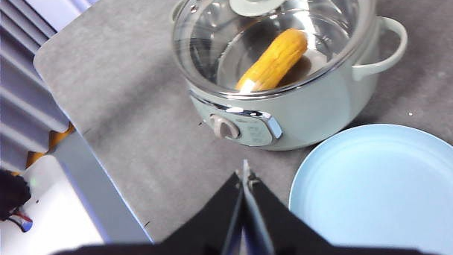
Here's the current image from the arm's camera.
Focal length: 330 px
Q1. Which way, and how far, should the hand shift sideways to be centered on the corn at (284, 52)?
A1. right by 2.0 inches

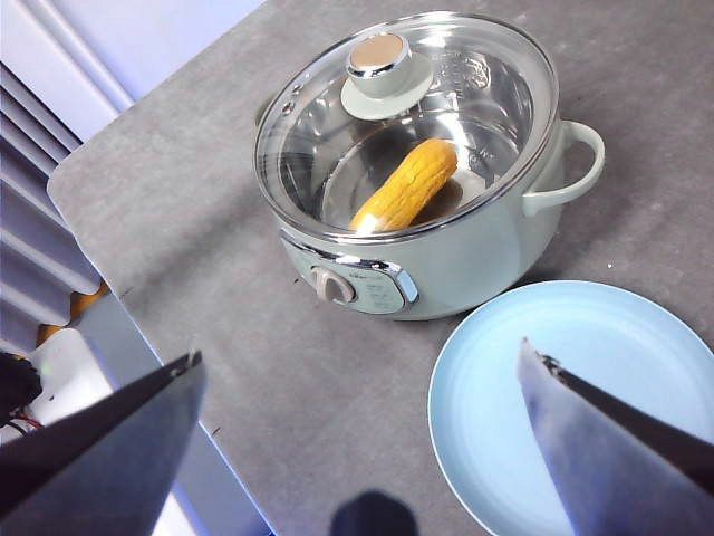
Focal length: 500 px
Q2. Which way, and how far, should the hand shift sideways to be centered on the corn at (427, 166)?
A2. right by 2.0 inches

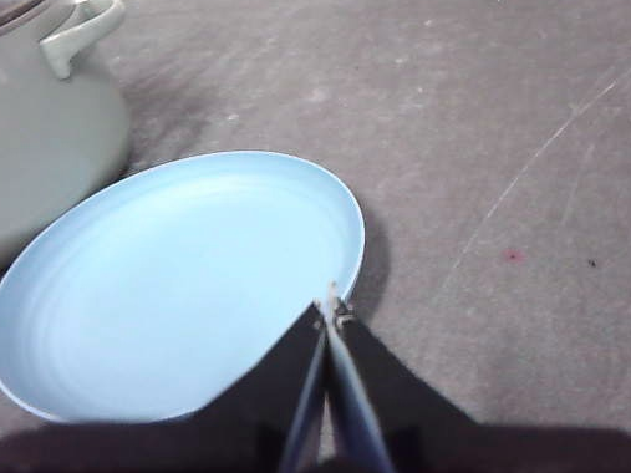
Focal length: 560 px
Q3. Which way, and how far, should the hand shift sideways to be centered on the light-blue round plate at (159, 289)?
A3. left by 3.6 inches

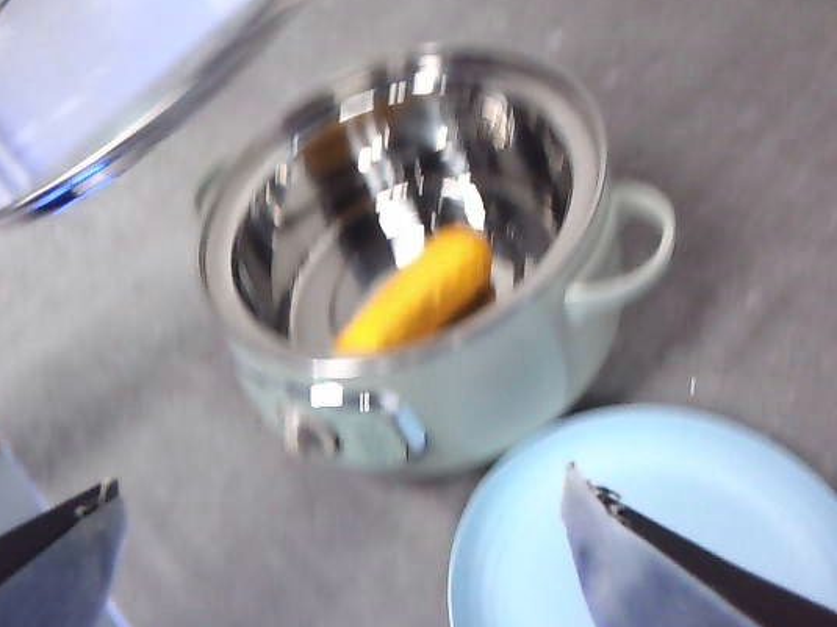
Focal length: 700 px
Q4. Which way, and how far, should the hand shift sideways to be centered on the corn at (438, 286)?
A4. right by 2.1 inches

